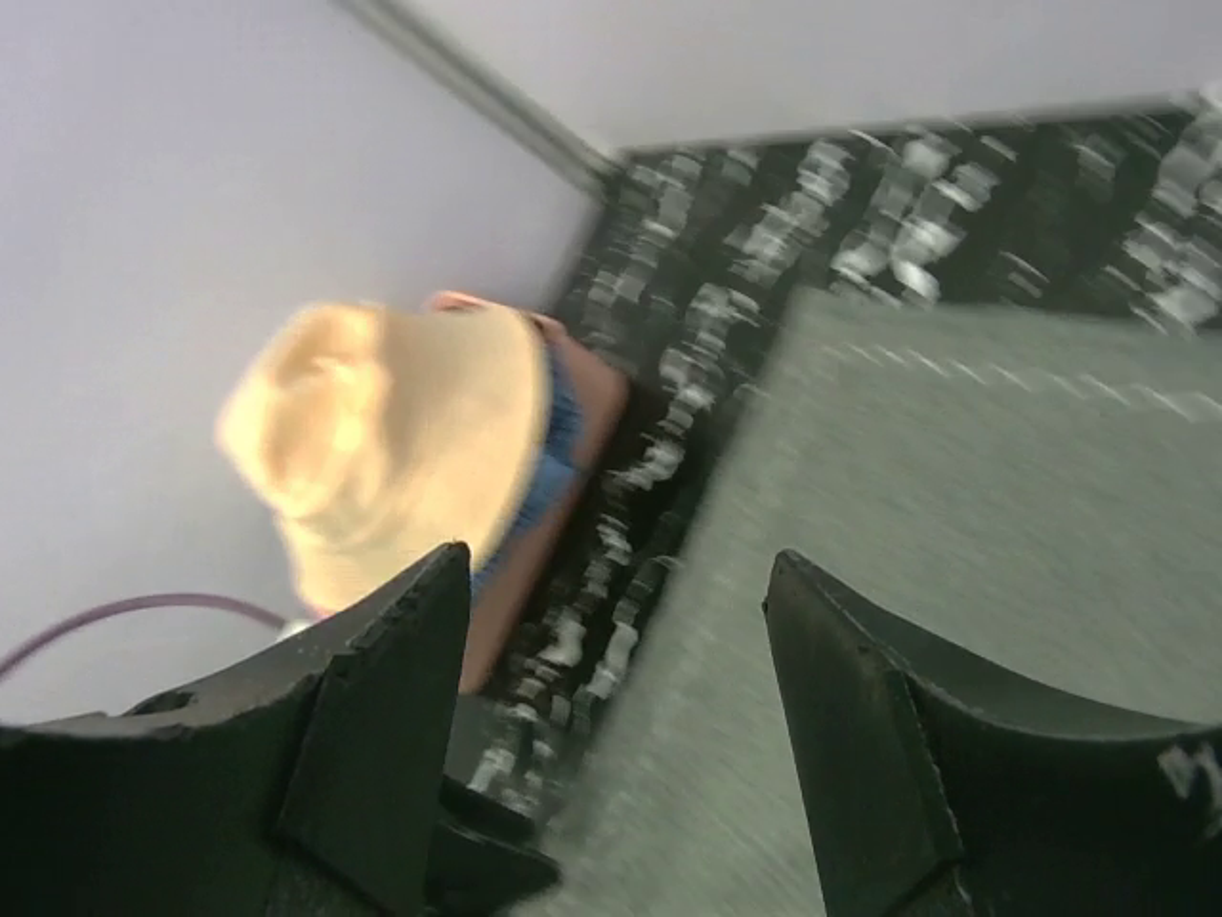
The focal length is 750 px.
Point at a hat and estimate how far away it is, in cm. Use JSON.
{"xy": [384, 428], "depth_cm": 45.9}
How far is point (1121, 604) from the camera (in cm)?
30.9
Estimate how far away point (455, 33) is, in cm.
63.6
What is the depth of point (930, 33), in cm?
39.7
